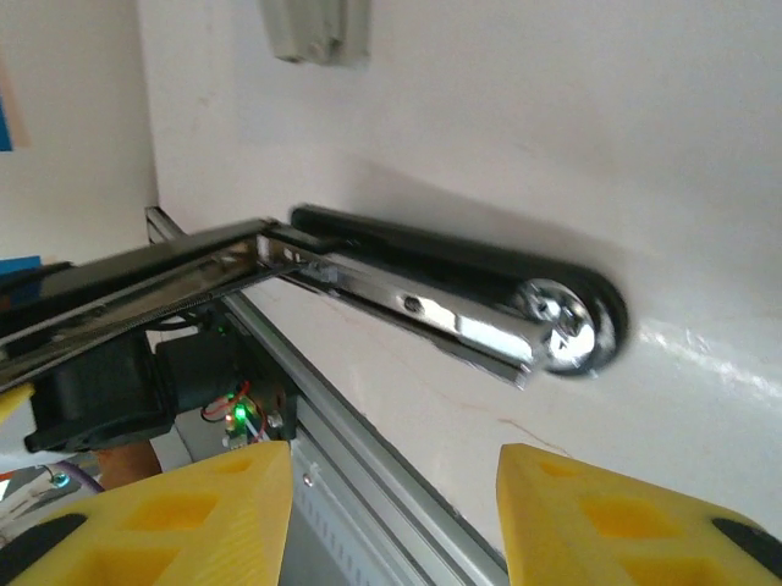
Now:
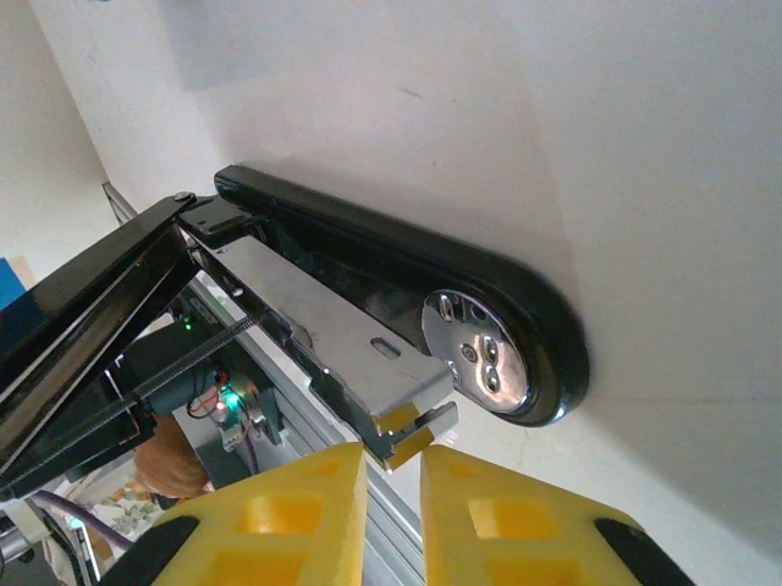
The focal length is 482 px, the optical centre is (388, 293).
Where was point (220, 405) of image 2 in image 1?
[228, 417]
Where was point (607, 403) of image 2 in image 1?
[642, 355]
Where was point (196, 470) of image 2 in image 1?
hidden
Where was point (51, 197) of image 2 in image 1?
[97, 212]
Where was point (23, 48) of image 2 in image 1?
[117, 86]
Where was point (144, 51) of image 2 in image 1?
[279, 105]
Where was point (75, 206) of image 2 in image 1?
[114, 225]
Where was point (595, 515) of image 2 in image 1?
on the gripper
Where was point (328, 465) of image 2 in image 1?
on the gripper
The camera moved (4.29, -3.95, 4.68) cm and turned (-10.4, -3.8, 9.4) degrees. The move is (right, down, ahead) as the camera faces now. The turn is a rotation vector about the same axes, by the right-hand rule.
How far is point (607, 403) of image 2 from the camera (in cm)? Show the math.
Match in image 1: (642, 355)
Lens distortion: small
Corrected for the turn = (642, 355) rotated by (10.4, 3.8, -9.4) degrees = (684, 222)
Parallax in y = 222 - 403 = -181 px
Pixels from centre = 222 - 293 = -71 px
Depth = (focal length * move down - pixels from centre * move ahead) / parallax = (482 * (-3.95) - (-71) * 4.68) / (-181) = (-1903.9 - (-332.28)) / (-181) = -1571.62 / (-181) = 8.7 cm
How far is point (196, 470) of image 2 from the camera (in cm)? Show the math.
Match in image 1: hidden, so can't triangulate
Depth by eye ≈ 67.6 cm
